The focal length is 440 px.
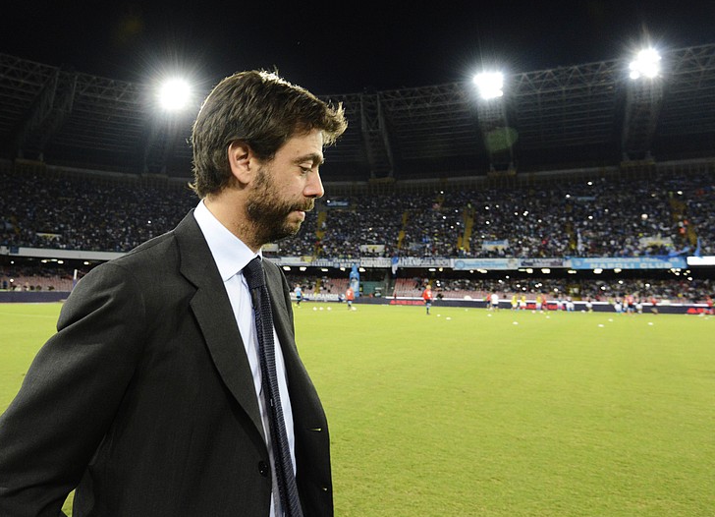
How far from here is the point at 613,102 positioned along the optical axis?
4257 centimetres

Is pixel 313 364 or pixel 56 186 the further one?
pixel 56 186

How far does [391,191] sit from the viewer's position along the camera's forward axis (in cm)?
5924

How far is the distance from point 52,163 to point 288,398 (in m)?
63.4

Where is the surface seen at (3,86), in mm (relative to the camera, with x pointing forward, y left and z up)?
(37672, 30175, 14601)

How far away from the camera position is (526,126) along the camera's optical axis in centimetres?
4785

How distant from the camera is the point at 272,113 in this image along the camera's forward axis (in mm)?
1579

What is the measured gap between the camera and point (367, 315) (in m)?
28.2

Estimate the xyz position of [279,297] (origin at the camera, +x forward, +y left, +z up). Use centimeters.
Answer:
(201, 35, -18)

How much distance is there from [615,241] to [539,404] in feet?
149

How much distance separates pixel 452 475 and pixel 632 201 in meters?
53.0

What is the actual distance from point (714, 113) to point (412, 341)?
45996 millimetres

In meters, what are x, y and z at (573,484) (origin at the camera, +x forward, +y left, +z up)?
(4.01, -1.94, -2.03)

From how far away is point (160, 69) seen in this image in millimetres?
38610

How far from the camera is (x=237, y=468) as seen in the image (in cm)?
134

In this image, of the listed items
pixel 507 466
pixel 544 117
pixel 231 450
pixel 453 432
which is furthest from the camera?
pixel 544 117

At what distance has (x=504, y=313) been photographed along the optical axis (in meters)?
33.1

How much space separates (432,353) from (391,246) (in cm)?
4245

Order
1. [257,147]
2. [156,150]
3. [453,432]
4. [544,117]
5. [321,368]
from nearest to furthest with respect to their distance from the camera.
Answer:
[257,147] → [453,432] → [321,368] → [544,117] → [156,150]

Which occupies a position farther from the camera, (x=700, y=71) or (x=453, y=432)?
(x=700, y=71)

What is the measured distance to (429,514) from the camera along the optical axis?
3.40 m

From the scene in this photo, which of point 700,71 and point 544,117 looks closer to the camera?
point 700,71

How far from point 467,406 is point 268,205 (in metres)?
5.89
